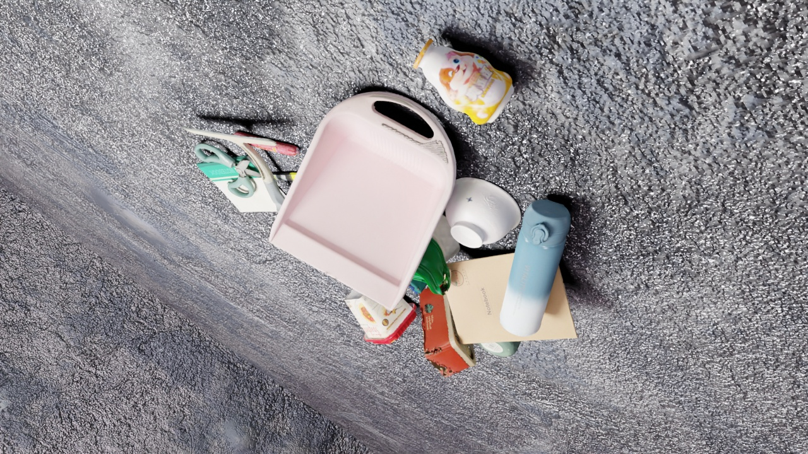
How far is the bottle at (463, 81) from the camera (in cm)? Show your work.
Edge pixels: (419, 52), (504, 106)
Actual size: about 11.1 cm
Size in the image = sqrt((504 - 419)^2 + (106 - 52)^2) = 101 px
Focal length: about 580 px
Distance = focal length * actual size / size in the image = 580 * 11.1 / 101 = 63.7 cm
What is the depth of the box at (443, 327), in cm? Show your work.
Edge pixels: (421, 291), (460, 371)
Actual size: about 16.6 cm
Size in the image = sqrt((460 - 421)^2 + (371 - 291)^2) = 89 px
Distance = focal length * actual size / size in the image = 580 * 16.6 / 89 = 108.2 cm
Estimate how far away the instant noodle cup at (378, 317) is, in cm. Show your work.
Edge pixels: (347, 305), (415, 305)
Actual size: about 15.1 cm
Size in the image = 415 - 347 = 68 px
Distance = focal length * actual size / size in the image = 580 * 15.1 / 68 = 128.8 cm
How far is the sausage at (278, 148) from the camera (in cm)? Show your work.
Edge pixels: (234, 134), (299, 151)
Actual size: about 11.8 cm
Size in the image = sqrt((299 - 234)^2 + (151 - 134)^2) = 67 px
Distance = focal length * actual size / size in the image = 580 * 11.8 / 67 = 102.1 cm
